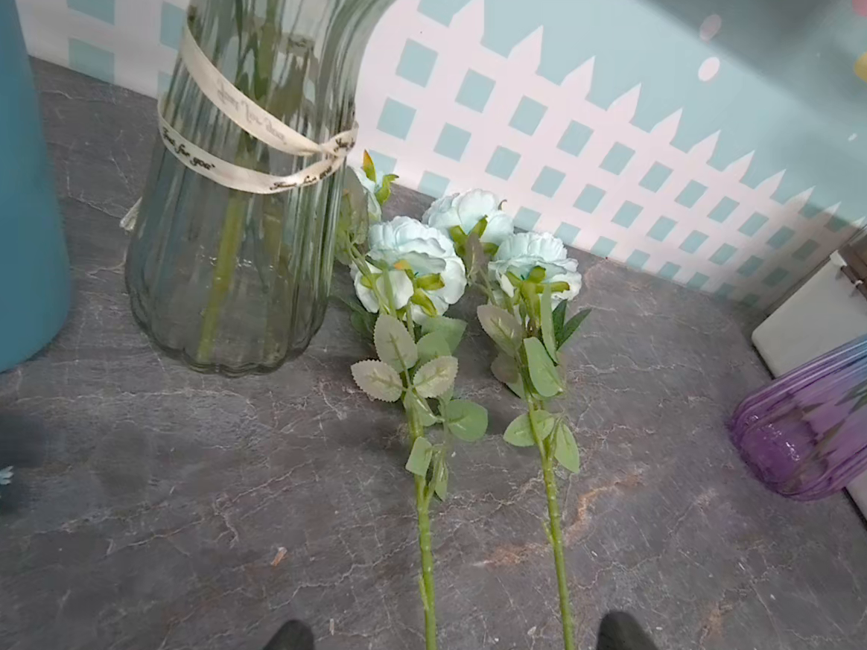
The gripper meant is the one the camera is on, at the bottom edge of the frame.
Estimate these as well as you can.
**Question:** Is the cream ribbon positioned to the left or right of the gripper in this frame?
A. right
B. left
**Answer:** B

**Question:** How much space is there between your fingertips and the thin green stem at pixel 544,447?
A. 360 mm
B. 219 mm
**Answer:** B

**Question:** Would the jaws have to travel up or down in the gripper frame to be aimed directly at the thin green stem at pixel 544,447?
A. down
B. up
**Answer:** A

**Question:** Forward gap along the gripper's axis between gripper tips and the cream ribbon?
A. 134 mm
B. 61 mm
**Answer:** A

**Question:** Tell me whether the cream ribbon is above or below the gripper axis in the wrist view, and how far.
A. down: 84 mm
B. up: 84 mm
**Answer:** B

